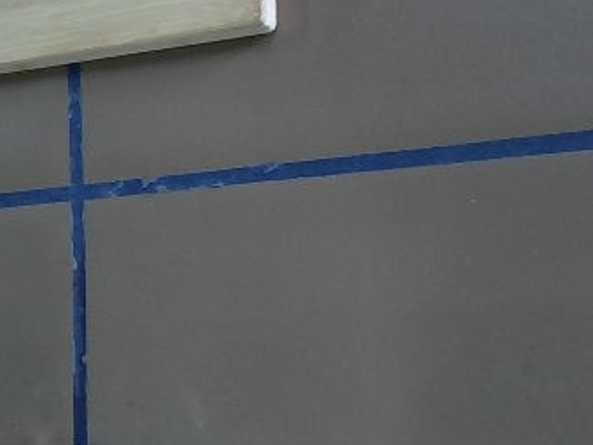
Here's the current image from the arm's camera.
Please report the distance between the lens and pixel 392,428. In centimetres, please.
43.7 centimeters

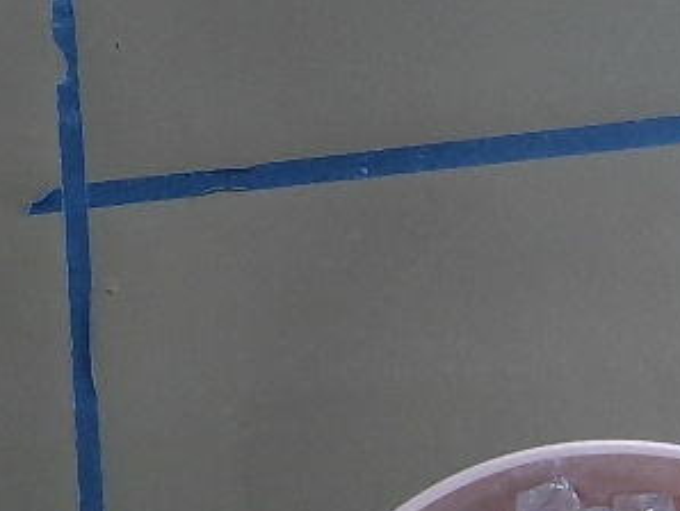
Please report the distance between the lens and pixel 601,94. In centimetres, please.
38.5 centimeters

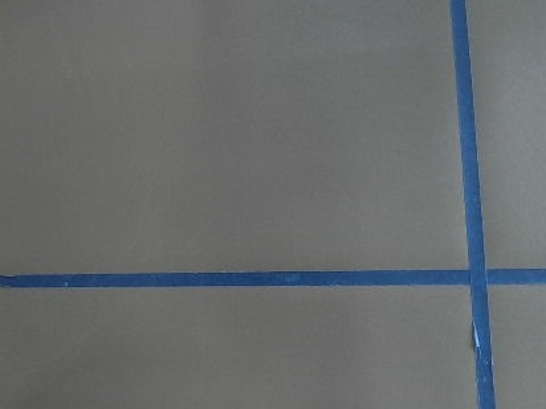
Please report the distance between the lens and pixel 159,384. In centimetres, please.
43.3 centimeters

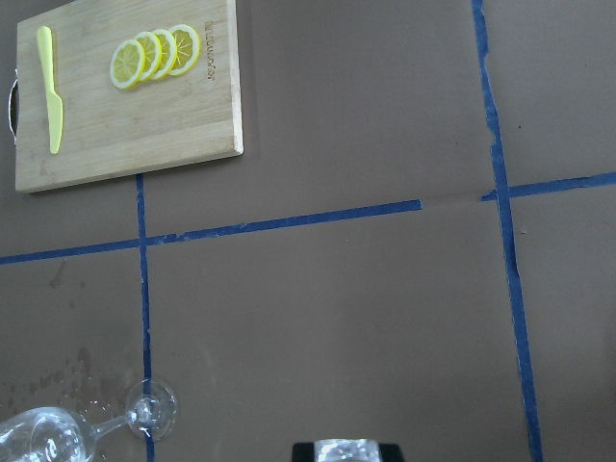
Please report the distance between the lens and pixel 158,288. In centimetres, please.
51.7 centimeters

